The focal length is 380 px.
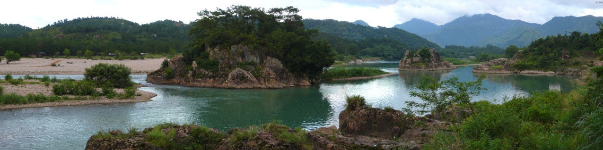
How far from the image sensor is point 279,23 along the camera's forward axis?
5971 centimetres

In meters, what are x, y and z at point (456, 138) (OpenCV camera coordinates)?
(3.80, 1.55, 9.33)

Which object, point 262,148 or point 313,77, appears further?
point 313,77

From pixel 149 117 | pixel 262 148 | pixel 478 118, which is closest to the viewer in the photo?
pixel 478 118

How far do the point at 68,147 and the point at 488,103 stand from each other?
18690mm

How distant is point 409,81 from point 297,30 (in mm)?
19882

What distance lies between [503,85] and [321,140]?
160ft

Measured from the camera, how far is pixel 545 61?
7644cm

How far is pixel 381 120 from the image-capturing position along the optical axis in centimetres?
1682

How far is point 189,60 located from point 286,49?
1416 cm

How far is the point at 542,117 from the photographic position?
12.2 meters

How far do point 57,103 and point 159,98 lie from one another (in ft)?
28.8

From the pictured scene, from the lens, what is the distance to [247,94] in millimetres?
42664

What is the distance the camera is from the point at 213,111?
29981 millimetres

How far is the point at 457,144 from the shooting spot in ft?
29.7

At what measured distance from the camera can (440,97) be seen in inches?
560

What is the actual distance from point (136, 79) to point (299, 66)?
26342mm

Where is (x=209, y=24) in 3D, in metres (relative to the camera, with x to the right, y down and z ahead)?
(-13.72, -7.46, 56.93)

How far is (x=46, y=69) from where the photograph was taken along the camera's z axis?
6929 cm

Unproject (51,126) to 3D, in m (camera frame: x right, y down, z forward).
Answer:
(-15.15, 3.10, 23.24)

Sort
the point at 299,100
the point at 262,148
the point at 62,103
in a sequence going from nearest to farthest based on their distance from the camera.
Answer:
1. the point at 262,148
2. the point at 62,103
3. the point at 299,100

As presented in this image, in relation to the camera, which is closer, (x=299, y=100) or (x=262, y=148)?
(x=262, y=148)

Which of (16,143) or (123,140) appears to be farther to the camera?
(16,143)
